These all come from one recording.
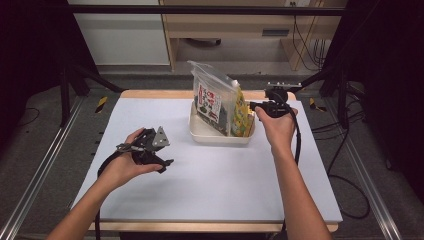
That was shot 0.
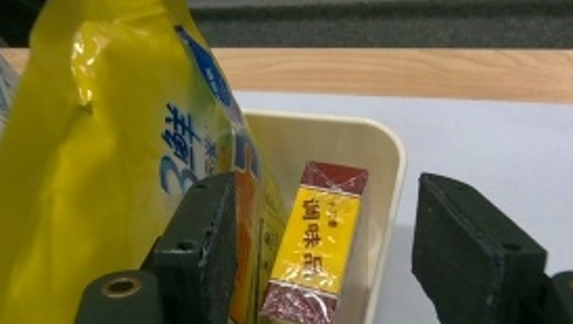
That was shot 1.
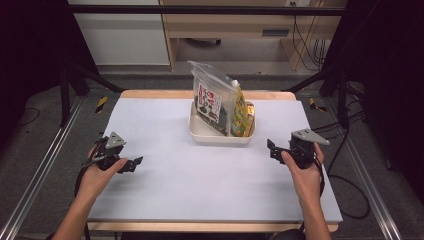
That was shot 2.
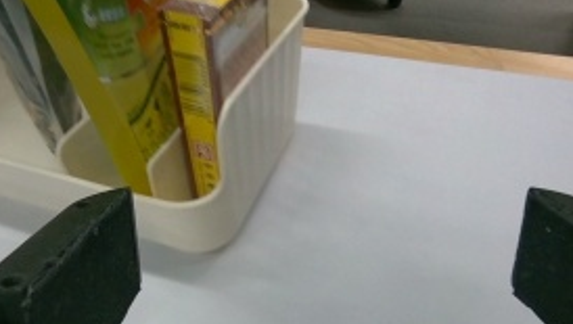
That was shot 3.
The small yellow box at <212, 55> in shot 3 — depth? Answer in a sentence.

The depth is 7.2 in.

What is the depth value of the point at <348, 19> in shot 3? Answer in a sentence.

I'd estimate 68.6 in.

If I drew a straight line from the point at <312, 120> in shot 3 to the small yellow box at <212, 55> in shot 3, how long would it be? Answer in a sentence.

My estimate is 5.9 in.

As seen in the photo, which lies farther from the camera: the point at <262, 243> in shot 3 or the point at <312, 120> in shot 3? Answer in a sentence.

The point at <312, 120> in shot 3 is the more distant one.

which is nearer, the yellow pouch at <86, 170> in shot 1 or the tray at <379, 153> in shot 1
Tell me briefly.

The yellow pouch, I think.

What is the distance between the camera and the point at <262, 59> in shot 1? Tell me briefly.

About 16.4 in from the camera.

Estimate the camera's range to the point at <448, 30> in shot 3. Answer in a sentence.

It's roughly 65.0 in from the lens.

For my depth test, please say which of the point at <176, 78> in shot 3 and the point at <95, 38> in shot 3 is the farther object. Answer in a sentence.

That would be the point at <176, 78> in shot 3.

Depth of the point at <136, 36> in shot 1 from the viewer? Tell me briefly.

4.3 in, roughly.

